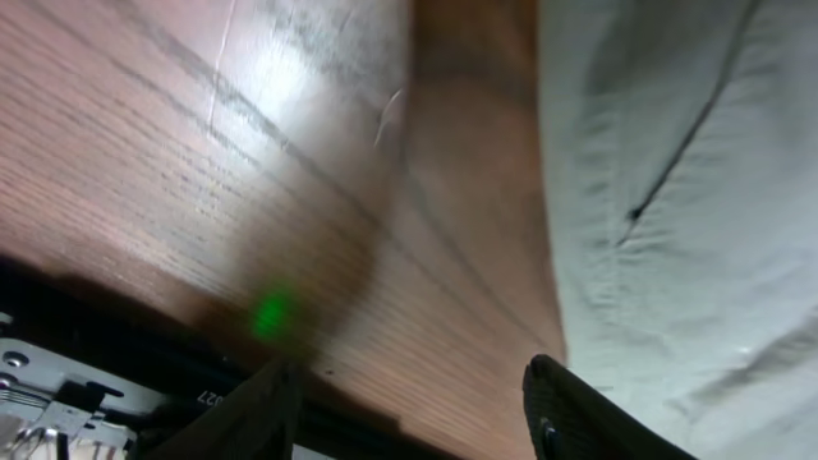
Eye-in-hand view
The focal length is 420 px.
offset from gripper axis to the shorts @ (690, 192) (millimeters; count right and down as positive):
(+104, -18)
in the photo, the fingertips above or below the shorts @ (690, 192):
below
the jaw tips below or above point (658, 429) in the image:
above
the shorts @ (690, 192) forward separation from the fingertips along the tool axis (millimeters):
73
